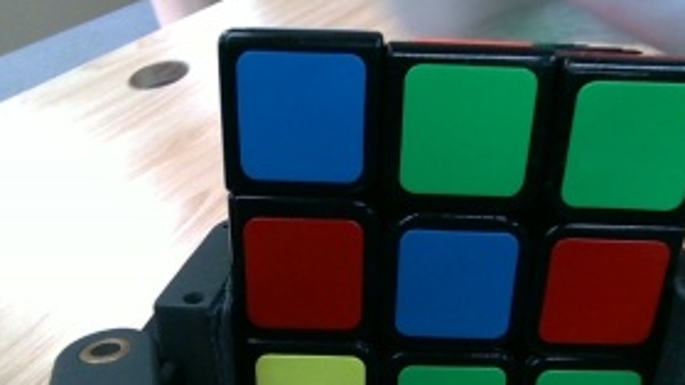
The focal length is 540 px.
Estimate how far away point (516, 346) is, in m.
0.080
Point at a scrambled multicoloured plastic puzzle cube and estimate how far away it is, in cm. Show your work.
Position in the image: (462, 177)
Edge pixels: (233, 240), (679, 253)
Apparent size = √((679 − 233)² + (253 − 240)²) = 446 px
Physical size ≈ 6.3 cm
Depth = focal length × physical size ÷ apparent size = 540 × 6.3 ÷ 446 = 7.6 cm
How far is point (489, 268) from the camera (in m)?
0.075
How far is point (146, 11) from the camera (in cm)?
207.5
